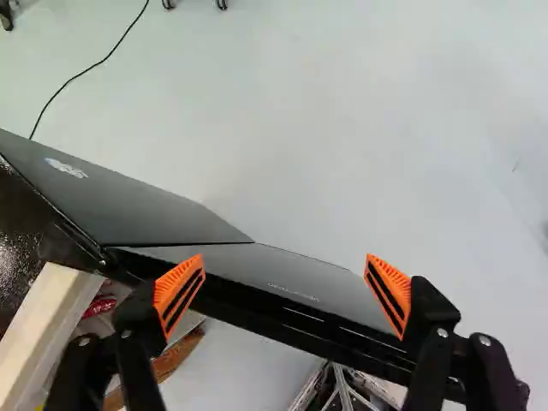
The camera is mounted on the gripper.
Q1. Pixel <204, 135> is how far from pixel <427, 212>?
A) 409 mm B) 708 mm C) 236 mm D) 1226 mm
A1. D)

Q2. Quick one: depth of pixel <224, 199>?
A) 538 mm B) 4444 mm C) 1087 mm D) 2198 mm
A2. C)

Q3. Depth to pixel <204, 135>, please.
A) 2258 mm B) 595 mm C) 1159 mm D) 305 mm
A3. C)

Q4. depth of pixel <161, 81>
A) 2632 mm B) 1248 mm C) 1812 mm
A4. B)

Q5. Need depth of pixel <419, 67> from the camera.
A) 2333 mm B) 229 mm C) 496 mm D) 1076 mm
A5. D)

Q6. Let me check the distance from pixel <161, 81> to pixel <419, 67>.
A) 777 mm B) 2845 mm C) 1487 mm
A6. C)

